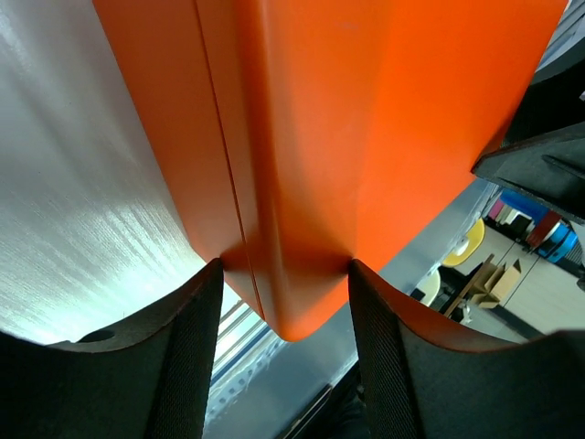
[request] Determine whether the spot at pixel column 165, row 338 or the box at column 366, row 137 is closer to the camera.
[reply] The spot at pixel column 165, row 338
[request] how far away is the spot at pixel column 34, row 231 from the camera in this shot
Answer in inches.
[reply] 4 in
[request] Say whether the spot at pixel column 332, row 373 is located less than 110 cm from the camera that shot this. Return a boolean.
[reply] True
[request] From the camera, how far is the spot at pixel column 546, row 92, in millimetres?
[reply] 228 mm
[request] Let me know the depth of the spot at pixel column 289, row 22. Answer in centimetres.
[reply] 6 cm
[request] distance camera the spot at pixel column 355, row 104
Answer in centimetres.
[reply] 9 cm
